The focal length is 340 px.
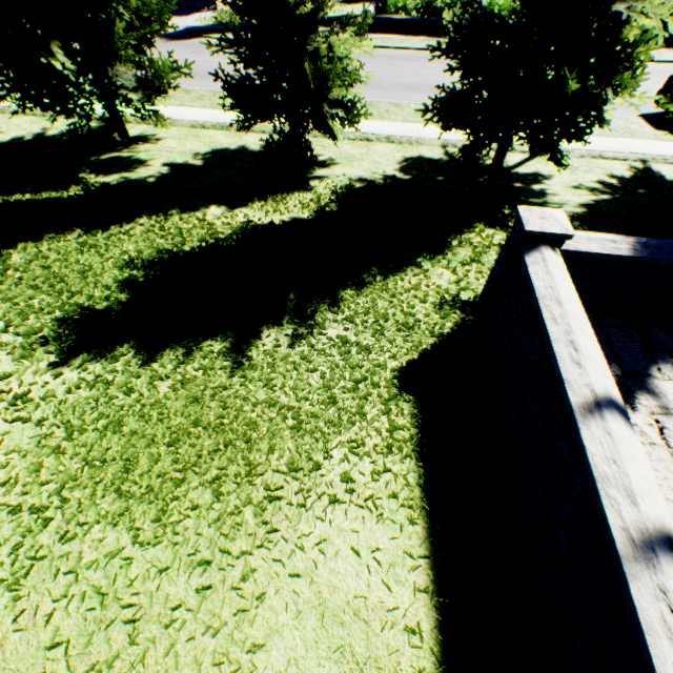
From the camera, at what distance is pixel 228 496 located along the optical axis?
3014 millimetres

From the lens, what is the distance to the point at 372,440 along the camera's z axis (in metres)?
3.44

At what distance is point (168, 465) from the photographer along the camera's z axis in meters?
3.18

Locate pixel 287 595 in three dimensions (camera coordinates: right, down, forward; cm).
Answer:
(-37, 194, 252)

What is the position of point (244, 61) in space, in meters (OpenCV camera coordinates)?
(-2.31, -6.90, 8.45)

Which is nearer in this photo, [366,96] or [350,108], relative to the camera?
[350,108]

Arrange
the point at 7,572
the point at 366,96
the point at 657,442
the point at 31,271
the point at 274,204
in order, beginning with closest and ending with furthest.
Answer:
the point at 7,572, the point at 657,442, the point at 31,271, the point at 274,204, the point at 366,96

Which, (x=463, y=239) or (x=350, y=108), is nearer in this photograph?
(x=463, y=239)

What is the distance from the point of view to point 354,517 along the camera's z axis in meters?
2.90

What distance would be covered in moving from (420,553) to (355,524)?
1.80 feet

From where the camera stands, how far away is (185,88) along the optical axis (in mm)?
13227

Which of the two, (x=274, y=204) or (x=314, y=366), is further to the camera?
(x=274, y=204)

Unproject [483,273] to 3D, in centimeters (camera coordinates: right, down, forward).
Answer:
(243, -104, 557)

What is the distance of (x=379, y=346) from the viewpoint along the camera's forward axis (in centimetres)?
427

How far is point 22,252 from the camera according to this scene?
567cm

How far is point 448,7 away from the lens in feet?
64.0

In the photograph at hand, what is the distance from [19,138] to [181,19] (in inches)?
781

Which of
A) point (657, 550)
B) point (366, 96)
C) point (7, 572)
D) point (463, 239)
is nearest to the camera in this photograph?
point (657, 550)

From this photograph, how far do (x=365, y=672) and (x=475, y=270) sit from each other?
16.9ft

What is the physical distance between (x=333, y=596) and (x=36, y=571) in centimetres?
231

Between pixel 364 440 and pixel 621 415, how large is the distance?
2015 mm

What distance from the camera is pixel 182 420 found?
3508 mm

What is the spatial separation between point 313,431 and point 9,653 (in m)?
2.58
